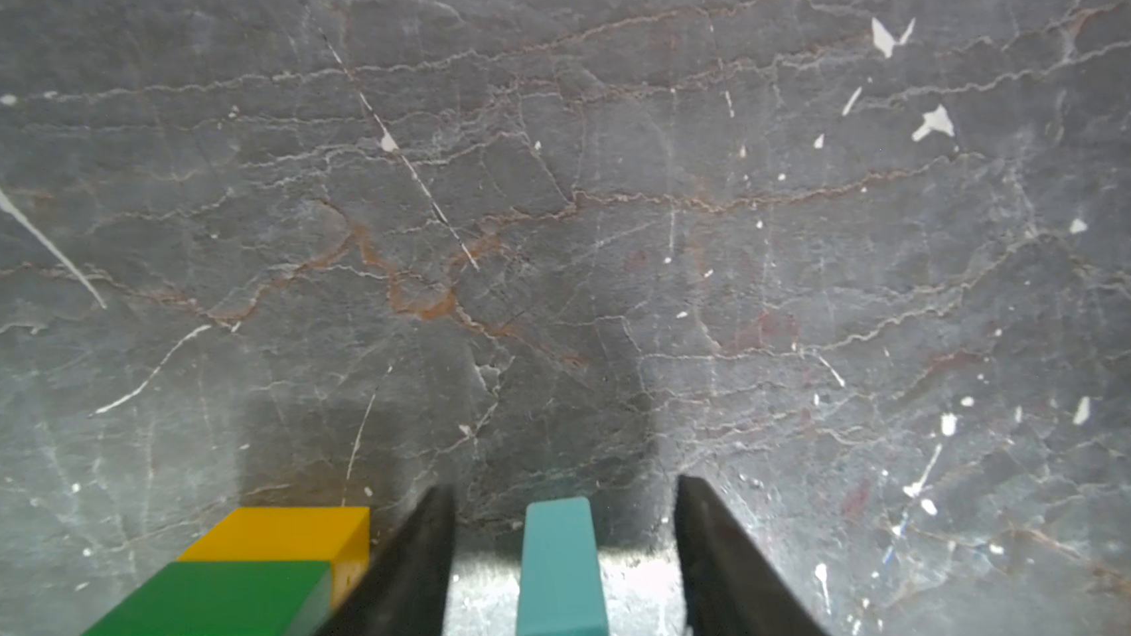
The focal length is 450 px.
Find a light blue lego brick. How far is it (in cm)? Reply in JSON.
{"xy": [560, 576], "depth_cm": 8.2}
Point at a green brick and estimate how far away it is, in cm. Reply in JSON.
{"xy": [206, 619], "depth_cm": 7.3}
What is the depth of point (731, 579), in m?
0.066
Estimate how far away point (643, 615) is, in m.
0.111
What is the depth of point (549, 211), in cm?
11.0
